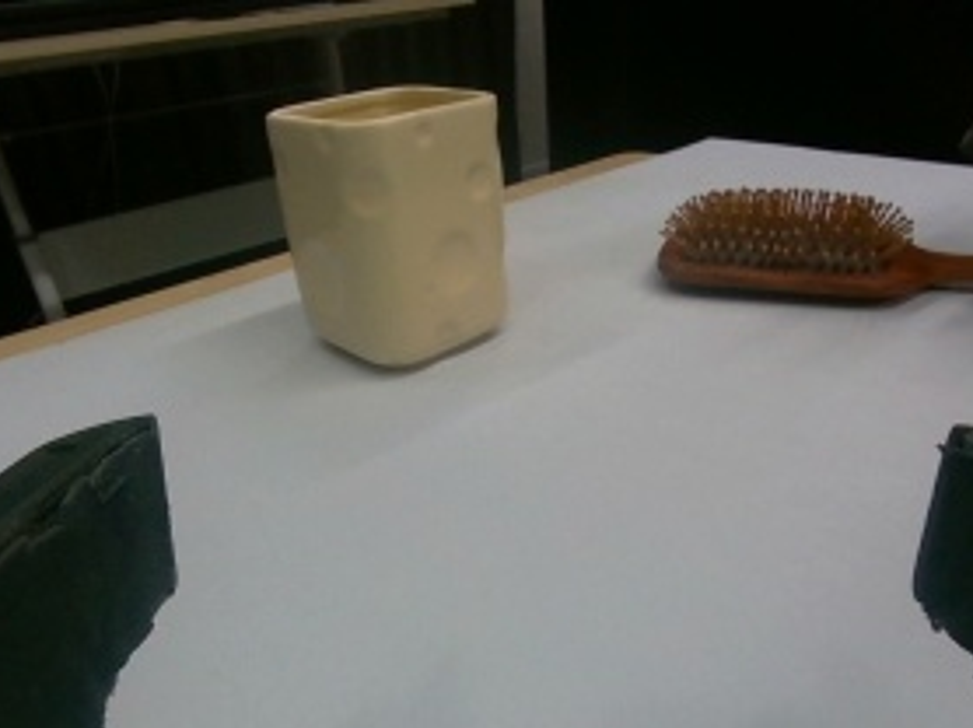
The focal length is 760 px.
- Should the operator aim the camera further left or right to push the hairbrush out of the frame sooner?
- Left.
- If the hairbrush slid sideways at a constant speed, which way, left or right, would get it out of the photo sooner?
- Right.
